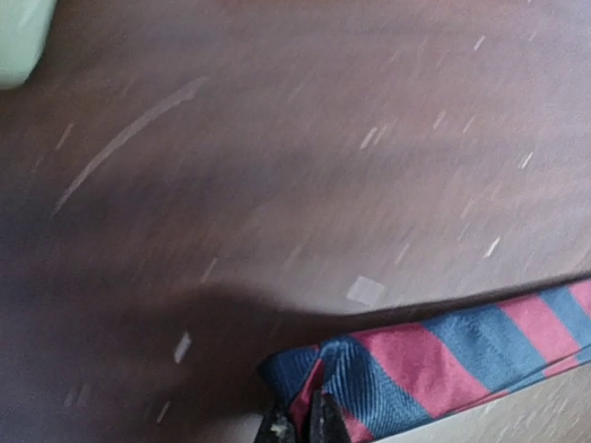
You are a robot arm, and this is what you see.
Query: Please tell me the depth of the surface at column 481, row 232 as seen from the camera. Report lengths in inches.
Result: around 5.5 in
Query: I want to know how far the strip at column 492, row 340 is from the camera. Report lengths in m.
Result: around 0.136 m
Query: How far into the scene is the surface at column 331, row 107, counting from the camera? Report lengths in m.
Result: around 0.121 m
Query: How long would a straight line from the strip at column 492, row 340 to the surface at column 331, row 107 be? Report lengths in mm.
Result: around 111 mm
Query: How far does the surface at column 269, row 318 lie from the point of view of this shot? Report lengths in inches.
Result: around 4.4 in
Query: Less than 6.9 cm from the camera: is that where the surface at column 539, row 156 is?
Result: no
